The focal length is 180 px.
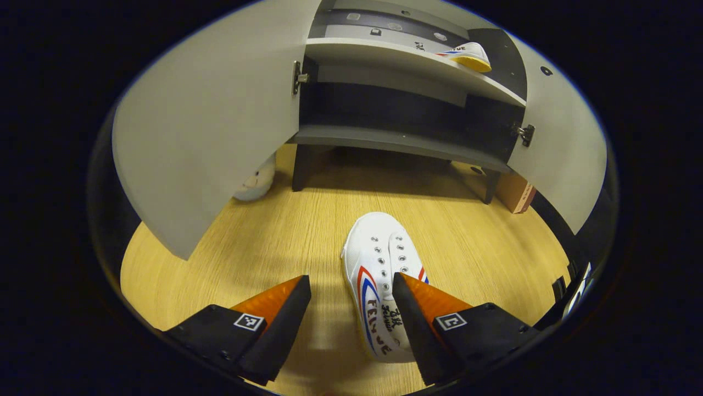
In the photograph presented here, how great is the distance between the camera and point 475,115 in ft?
1.282

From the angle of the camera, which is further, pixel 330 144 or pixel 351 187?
pixel 351 187

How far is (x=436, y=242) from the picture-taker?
0.928ft

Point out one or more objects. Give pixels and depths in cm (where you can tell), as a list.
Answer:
- white shoe (379, 275): 18.9 cm
- wooden floor (263, 242): 25.2 cm
- brown box (516, 192)

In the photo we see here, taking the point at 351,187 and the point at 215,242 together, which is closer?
the point at 215,242

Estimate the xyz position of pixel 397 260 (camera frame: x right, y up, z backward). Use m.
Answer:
(0.060, -0.090, -0.208)

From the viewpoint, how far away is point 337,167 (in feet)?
1.504

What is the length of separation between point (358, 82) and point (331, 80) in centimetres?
7.7

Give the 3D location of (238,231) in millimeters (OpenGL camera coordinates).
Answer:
(-201, -65, -262)

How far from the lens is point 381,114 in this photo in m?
0.462

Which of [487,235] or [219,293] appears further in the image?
[487,235]

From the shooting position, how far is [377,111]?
1.496 ft

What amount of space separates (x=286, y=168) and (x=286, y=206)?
0.165 meters

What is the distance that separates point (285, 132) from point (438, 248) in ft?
1.080

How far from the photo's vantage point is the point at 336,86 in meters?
0.403

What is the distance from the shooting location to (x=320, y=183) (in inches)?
15.56

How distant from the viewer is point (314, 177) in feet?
1.355

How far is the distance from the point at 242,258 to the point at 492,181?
58.1cm
